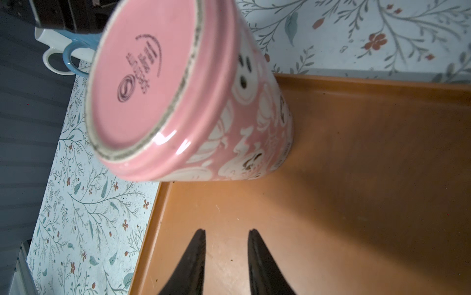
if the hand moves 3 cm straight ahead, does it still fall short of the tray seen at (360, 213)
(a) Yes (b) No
b
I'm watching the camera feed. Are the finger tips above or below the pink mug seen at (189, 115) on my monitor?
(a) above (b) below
b
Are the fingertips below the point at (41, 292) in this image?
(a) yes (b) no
b
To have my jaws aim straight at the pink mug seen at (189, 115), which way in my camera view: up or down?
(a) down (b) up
b
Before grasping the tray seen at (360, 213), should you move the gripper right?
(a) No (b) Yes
b
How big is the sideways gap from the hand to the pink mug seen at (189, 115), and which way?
left by 1 cm
